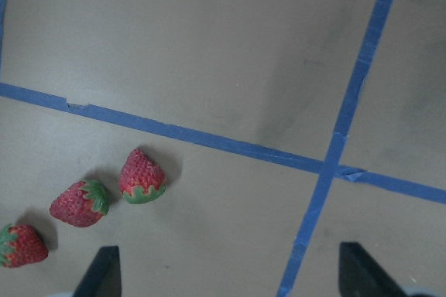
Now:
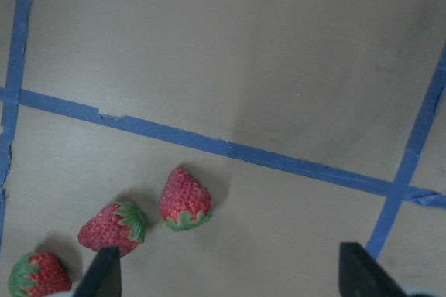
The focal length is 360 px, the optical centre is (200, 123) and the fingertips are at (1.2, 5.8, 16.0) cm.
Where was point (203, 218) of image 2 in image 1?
[155, 192]
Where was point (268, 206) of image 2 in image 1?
[216, 182]
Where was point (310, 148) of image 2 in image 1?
[250, 131]
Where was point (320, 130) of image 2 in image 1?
[258, 116]
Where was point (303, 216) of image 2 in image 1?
[247, 192]
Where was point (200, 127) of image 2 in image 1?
[155, 114]
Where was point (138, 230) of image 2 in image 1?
[100, 203]
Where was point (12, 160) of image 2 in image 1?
out of view
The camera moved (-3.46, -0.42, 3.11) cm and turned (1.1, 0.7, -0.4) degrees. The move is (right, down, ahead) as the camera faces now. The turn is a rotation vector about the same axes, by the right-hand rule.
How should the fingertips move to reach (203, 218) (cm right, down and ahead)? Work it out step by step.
Match in image 1: (155, 192)
Lens distortion: small
Without the rotation = (155, 192) rotated by (-1.1, -0.7, 0.4) degrees = (150, 199)
Disparity in x = 150 − 203 = -53 px
Pixels from centre = 150 − 200 = -50 px
Depth = (focal length × move right − pixels from centre × move ahead) ÷ disparity = (360 × (-3.46) − (-50) × 3.11) ÷ (-53) = (-1245.6 − (-155.5)) ÷ (-53) = -1090.1 ÷ (-53) = 20.6 cm
Right of the camera = (x − centre x) × depth ÷ focal length = (203 − 200) × 20.6 ÷ 360 = 0.2 cm
Down from the camera = (y − centre y) × depth ÷ focal length = (218 − 123) × 20.6 ÷ 360 = 5.4 cm
Offset = (right, down, depth) − fingertips = (0.2, 5.4, 20.6) − (1.2, 5.8, 16.0) = (-1.0, -0.4, 4.6) cm
Between the fingers? no
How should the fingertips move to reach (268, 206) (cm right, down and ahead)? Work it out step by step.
Match in image 1: (216, 182)
Lens distortion: small
Without the rotation = (216, 182) rotated by (-1.1, -0.7, 0.4) degrees = (211, 189)
Disparity in x = 211 − 268 = -57 px
Pixels from centre = 211 − 200 = 11 px
Depth = (focal length × move right − pixels from centre × move ahead) ÷ disparity = (360 × (-3.46) − 11 × 3.11) ÷ (-57) = (-1245.6 − 34.21) ÷ (-57) = -1279.81 ÷ (-57) = 22.5 cm
Right of the camera = (x − centre x) × depth ÷ focal length = (268 − 200) × 22.5 ÷ 360 = 4.2 cm
Down from the camera = (y − centre y) × depth ÷ focal length = (206 − 123) × 22.5 ÷ 360 = 5.2 cm
Offset = (right, down, depth) − fingertips = (4.2, 5.2, 22.5) − (1.2, 5.8, 16.0) = (3.0, -0.6, 6.5) cm
Between the fingers? no
